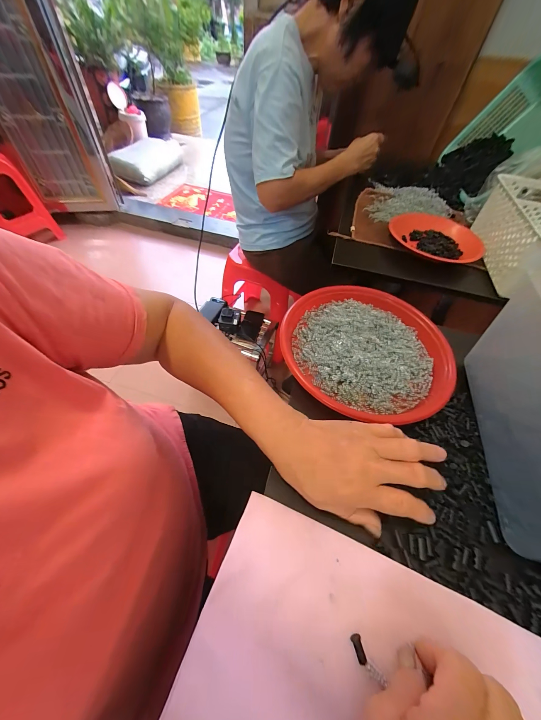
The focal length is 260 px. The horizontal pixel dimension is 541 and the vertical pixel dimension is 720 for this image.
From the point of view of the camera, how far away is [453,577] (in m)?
0.233

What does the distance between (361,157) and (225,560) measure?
35.42 inches

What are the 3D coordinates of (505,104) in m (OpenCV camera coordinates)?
(0.714, -0.777, 0.784)

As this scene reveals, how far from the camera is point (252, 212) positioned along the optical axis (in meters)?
0.803

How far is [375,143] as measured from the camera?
2.262ft

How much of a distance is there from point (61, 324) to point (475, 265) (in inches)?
27.82

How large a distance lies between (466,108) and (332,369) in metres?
1.320

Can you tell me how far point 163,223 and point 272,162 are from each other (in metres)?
1.553

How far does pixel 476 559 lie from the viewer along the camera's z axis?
24.2 centimetres

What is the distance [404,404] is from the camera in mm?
336

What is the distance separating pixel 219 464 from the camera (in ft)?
1.667

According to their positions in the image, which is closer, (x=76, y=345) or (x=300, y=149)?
(x=76, y=345)

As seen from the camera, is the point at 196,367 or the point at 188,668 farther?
the point at 196,367

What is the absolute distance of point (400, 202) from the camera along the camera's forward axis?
689 millimetres

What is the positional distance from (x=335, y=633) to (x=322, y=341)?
0.989ft

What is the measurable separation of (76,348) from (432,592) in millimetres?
366

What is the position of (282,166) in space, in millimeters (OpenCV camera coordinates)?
(27, -448, 598)

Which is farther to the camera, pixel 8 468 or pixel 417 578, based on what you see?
pixel 417 578

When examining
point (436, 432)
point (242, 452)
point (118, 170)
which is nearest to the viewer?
point (436, 432)

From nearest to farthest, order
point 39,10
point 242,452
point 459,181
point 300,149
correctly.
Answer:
point 242,452
point 300,149
point 459,181
point 39,10

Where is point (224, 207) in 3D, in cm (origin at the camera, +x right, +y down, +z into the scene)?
(-39.1, -130.1, 220.7)

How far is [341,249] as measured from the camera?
0.612 meters

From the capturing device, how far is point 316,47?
61.9 cm
